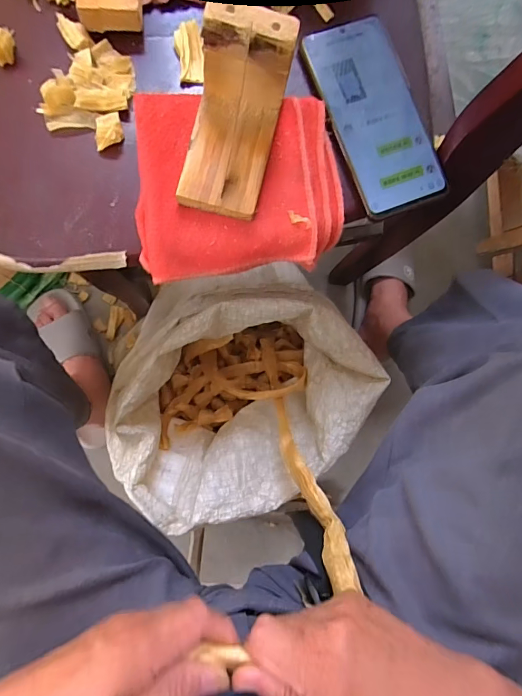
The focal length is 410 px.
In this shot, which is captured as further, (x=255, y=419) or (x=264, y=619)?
(x=255, y=419)

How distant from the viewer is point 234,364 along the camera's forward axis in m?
0.641

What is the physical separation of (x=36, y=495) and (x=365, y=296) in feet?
1.999

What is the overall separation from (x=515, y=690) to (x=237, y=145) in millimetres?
408

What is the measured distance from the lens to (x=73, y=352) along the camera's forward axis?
2.156 feet

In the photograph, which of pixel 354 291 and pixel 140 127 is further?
pixel 354 291

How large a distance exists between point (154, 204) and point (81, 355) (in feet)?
1.405

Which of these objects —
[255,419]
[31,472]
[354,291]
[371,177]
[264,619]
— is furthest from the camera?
[354,291]

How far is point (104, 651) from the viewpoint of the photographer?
22.7 cm

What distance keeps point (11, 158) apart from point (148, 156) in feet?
0.349

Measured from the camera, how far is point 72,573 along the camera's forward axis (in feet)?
1.024

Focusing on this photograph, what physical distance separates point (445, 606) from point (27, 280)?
2.368ft

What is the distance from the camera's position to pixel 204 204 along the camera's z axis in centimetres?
30.8

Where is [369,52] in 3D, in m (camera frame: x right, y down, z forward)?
(0.093, -0.251, 0.347)

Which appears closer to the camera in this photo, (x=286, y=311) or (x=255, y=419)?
(x=286, y=311)

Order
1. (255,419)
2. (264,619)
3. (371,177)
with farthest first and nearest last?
(255,419)
(371,177)
(264,619)

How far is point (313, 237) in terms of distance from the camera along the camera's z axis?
0.336 m

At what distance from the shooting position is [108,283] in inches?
24.86

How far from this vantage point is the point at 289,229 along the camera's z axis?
329mm

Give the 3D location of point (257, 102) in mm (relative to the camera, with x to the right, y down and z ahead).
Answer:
(-3, -190, 316)

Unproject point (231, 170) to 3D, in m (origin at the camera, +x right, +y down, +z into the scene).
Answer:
(-0.022, -0.135, 0.309)

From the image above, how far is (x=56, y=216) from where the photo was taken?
1.032 ft

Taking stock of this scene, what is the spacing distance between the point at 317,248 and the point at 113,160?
17.8 cm
